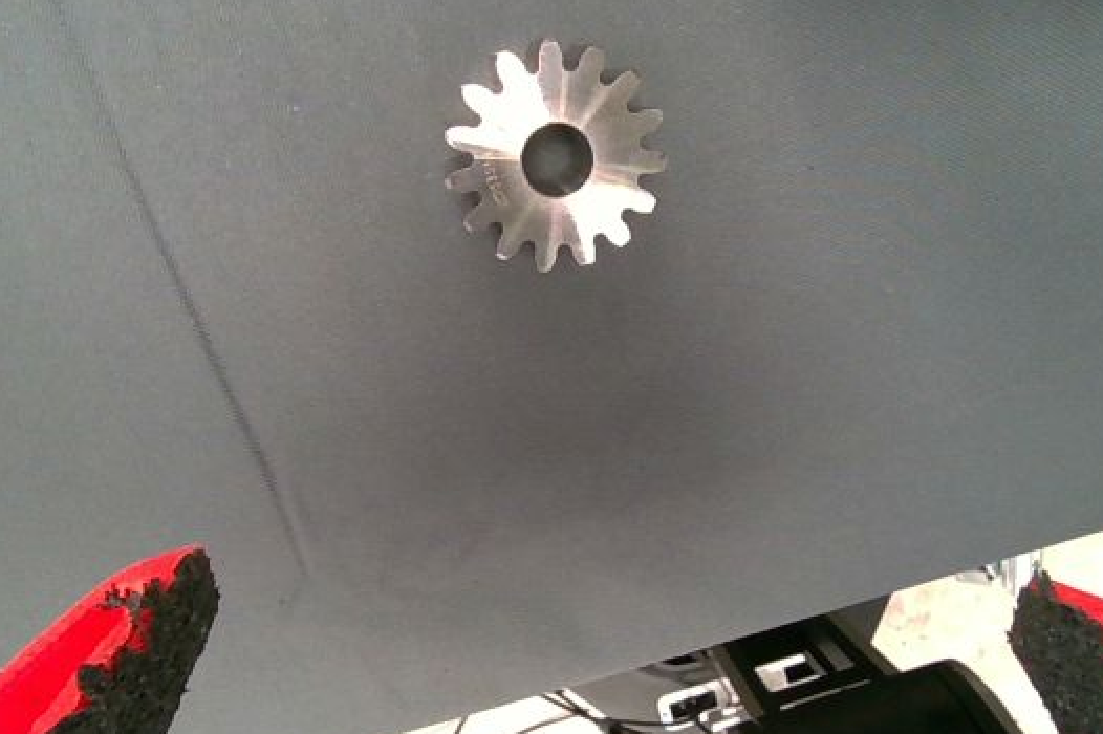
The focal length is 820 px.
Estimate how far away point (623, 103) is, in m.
0.19
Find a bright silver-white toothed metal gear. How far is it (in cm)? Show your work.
Location: (554, 189)
Opposite edges: (555, 42), (555, 261)
Size in the image = 261 - 42 = 219 px
True size ≈ 4.9 cm
Distance = focal length · true size / size in the image = 820 · 4.9 / 219 = 18.3 cm
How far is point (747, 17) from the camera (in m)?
0.21
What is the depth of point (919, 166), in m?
0.23
